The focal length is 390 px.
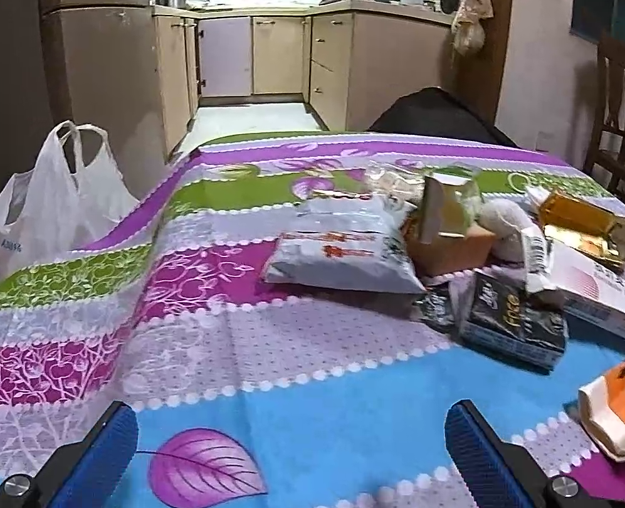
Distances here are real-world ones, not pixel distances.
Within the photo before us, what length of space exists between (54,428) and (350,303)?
216 mm

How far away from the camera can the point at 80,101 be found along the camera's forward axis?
2.165ft

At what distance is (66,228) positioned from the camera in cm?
50.2

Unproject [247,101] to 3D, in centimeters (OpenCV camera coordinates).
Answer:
(-53.0, -129.5, 302.6)

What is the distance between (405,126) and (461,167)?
1040 millimetres

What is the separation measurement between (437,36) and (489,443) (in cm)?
181.3

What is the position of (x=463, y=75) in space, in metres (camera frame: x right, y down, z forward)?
(0.684, -0.815, 1.508)

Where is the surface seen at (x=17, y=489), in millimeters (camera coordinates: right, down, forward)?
(-63, 49, 52)

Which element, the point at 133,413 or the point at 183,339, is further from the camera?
the point at 183,339

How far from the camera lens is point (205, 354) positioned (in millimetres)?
188

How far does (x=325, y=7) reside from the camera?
1.830 metres

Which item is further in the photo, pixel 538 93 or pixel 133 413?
pixel 538 93

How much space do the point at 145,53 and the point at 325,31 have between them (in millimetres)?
1300

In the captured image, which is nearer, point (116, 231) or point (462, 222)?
point (462, 222)

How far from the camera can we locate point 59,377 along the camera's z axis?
23.3 cm

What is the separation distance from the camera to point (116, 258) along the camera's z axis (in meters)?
0.357

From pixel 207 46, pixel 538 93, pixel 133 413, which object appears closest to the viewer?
pixel 133 413

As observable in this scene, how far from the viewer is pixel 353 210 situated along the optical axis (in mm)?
231

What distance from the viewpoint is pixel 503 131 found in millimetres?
1474

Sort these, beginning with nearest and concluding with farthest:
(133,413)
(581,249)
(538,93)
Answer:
(133,413) < (581,249) < (538,93)

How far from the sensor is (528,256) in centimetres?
22.1

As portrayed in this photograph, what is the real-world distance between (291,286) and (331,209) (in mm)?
53

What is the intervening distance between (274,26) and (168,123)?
1.599m
